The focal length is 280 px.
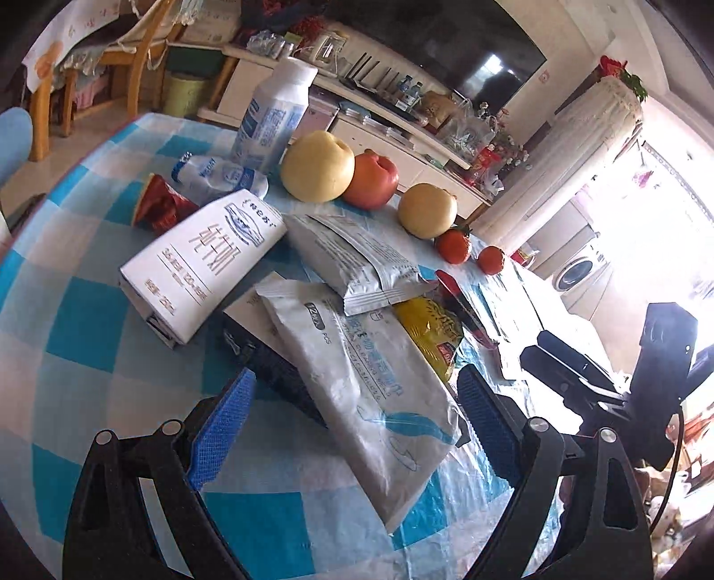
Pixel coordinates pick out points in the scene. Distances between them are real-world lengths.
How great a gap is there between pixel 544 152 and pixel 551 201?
0.35m

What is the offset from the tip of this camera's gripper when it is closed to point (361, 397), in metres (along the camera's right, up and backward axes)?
(0.001, -0.013, 0.007)

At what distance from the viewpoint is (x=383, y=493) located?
91 millimetres

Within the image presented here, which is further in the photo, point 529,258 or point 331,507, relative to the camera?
point 529,258

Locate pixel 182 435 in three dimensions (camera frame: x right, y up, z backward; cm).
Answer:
(-5.2, -4.1, -6.1)

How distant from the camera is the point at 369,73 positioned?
1.17 metres

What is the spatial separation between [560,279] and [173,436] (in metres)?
2.83

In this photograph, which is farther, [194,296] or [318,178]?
[318,178]

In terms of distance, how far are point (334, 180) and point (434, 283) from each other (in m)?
0.14

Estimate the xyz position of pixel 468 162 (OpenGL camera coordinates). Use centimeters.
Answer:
(65.6, 79.9, -141.5)

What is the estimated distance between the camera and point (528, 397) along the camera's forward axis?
30.8cm

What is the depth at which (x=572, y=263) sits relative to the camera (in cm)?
192.6

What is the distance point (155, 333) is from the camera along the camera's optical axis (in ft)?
0.42

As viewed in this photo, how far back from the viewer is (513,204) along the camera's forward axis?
1.57 metres

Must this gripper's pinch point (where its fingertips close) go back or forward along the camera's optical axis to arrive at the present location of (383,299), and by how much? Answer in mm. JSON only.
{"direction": "forward", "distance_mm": 53}

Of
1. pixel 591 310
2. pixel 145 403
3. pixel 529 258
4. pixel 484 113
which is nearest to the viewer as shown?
pixel 145 403

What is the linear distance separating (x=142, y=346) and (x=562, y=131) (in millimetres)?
2159

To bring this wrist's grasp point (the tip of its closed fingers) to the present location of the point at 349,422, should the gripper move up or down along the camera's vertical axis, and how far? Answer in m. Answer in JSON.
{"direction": "down", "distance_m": 0.019}

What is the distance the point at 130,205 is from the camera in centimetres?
15.9

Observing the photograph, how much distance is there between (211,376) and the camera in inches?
5.41

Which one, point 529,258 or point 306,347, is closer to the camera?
point 306,347

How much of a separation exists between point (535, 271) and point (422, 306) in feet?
8.33

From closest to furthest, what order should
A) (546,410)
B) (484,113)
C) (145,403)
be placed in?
(145,403), (546,410), (484,113)

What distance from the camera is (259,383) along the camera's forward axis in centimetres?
15.2

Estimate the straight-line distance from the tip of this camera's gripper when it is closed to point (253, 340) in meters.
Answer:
0.06

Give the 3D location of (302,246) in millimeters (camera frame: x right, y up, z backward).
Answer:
(-42, 37, -201)

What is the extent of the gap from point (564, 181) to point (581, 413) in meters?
1.94
